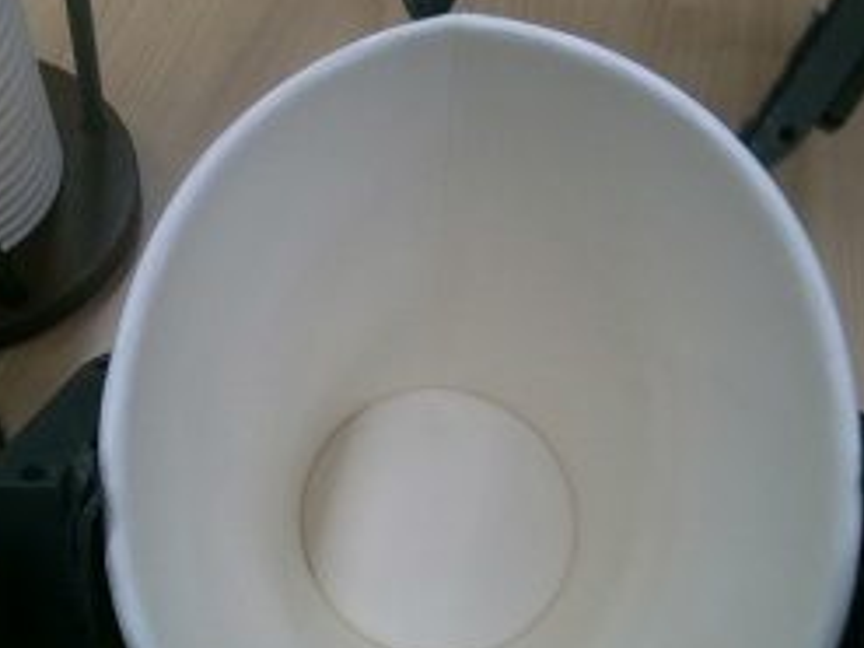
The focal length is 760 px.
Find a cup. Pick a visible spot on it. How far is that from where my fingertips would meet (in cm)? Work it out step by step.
Where the fingertips would meet: pixel (417, 395), depth: about 11.2 cm
Cup: pixel (466, 436), depth: about 14.2 cm
Ahead = object depth - fingertip depth = 14.2 - 11.2 = 3.0 cm
Right of the fingertips: about 1.2 cm
Down from the fingertips: about 0.8 cm
Total distance = sqrt(ahead^2 + right^2 + down^2) = sqrt(3.0^2 + 1.2^2 + 0.8^2) = 3.3 cm
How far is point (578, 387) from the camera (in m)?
0.11
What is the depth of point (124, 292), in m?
0.22
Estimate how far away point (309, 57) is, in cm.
27.9
